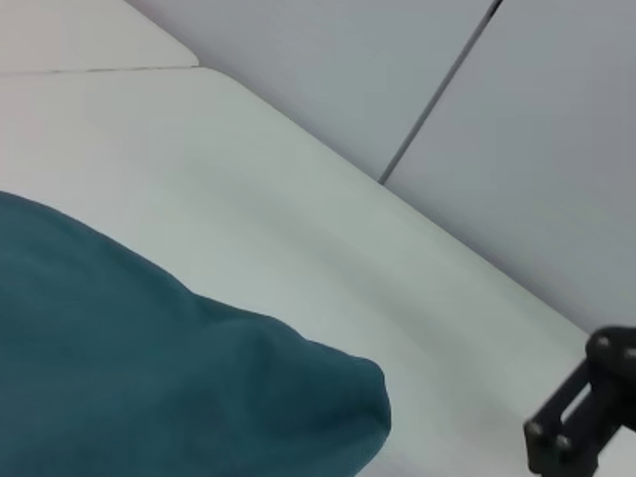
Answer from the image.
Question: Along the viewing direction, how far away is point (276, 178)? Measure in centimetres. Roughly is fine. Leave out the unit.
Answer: 72

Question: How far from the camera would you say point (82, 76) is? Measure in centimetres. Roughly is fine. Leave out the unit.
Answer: 68

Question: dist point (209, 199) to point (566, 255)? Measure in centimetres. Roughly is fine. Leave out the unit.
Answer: 32

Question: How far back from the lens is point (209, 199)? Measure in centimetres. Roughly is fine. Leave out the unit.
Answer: 62

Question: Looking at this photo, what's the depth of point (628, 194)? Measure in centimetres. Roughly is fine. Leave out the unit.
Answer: 78

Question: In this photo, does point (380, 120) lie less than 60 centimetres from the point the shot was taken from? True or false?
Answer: false

